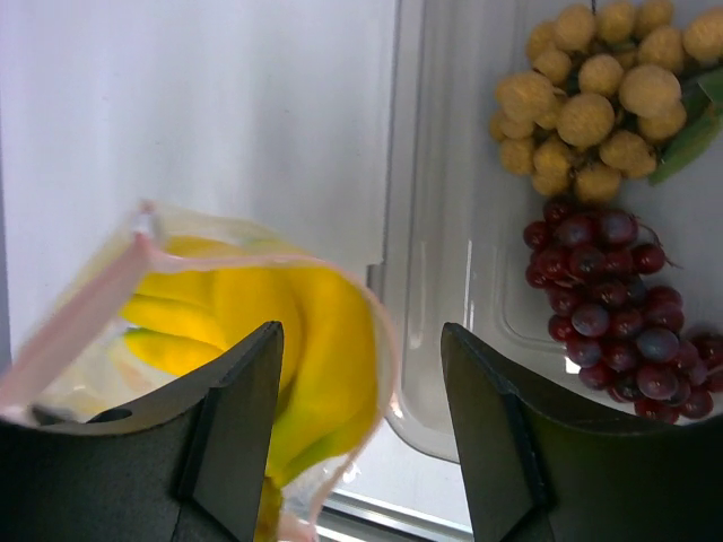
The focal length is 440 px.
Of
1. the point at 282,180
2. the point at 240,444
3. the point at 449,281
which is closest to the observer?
the point at 240,444

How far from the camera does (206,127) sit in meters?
0.456

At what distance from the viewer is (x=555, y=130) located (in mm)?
283

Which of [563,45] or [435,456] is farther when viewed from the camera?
[435,456]

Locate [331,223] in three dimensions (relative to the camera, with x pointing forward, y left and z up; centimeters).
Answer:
(40.3, 3.1, 4.8)

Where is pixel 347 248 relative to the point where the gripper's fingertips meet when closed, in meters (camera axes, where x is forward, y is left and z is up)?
(0.249, 0.015, 0.044)

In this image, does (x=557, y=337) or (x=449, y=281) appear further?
(x=449, y=281)

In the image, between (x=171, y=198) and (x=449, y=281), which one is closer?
(x=449, y=281)

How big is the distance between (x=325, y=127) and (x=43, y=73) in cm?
43.1

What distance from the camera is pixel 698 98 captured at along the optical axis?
0.243m

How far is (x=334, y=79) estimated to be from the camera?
39.1 centimetres

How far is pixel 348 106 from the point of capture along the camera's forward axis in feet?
1.272

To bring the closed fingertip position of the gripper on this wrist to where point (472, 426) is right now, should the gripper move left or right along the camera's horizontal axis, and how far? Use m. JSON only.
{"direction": "right", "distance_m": 0.028}

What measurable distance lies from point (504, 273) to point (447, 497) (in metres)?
0.198

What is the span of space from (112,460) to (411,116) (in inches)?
13.99

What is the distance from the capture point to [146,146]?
49.4 centimetres

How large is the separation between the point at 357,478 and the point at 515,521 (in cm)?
36.6

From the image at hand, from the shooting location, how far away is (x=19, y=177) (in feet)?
1.974

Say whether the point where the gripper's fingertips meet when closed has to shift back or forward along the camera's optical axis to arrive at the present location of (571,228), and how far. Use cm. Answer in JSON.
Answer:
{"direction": "forward", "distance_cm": 12.2}

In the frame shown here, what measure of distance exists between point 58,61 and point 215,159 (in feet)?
0.953

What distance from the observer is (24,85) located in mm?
582

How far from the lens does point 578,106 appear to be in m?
0.239

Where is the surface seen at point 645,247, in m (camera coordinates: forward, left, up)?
(0.277, -0.177, 0.018)

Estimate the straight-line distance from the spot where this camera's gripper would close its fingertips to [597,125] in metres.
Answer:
0.184

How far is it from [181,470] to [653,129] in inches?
11.15

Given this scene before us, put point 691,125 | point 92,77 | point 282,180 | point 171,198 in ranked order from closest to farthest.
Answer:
point 691,125 → point 282,180 → point 171,198 → point 92,77

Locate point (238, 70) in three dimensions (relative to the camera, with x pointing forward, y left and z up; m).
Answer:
(0.433, 0.125, 0.203)
